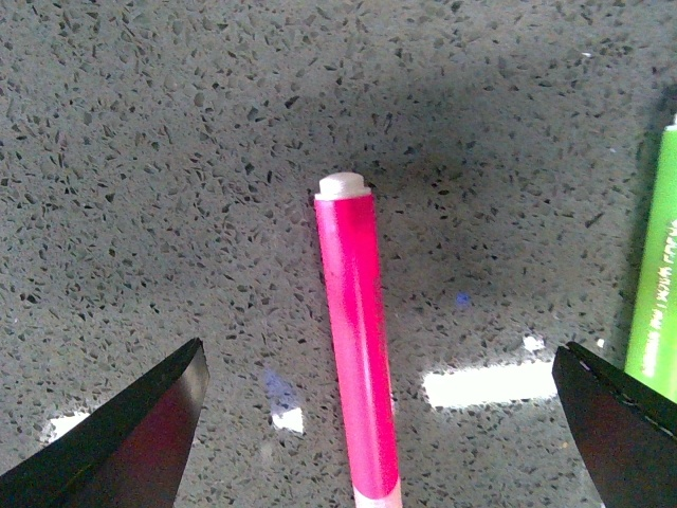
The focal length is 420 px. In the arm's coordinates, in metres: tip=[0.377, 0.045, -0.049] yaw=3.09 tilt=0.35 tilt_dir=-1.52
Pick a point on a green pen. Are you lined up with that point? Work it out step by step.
Green pen: at (652, 348)
Going straight down, the gripper lands at: (369, 332)
Error right in the picture ~ 0.081 m
Error up in the picture ~ -0.005 m
Picture right, in the arm's axes = (cos(yaw), sin(yaw)) = (cos(3.09), sin(3.09)) = (-0.999, 0.052)
Picture up, in the arm's axes = (-sin(yaw), cos(yaw)) = (-0.052, -0.999)
Move = error right * picture right + error up * picture up = 0.081 * (-0.999, 0.052) + (-0.005) * (-0.052, -0.999) = (-0.081, 0.009) m
Target = tip + move = (0.377, 0.045) + (-0.081, 0.009) = (0.296, 0.054) m
Distance to move = sqrt((-0.081)**2 + 0.009**2) = 0.081 m
Lined up (within 0.02 m)? 0.081 >= 0.02, so no
